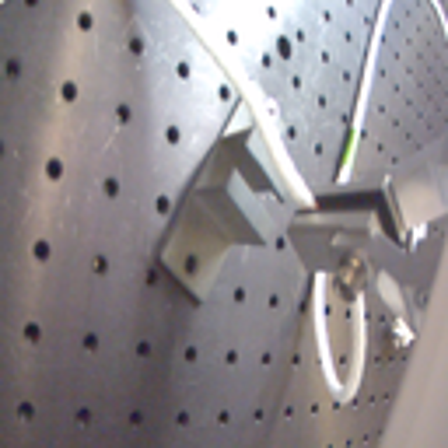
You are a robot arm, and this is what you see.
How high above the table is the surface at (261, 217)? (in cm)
Its height is 2.8 cm.
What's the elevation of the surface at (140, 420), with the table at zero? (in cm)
Its height is 0.0 cm.
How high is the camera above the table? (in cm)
It's 14.4 cm up.
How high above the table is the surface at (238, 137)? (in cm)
It's 1.7 cm up.
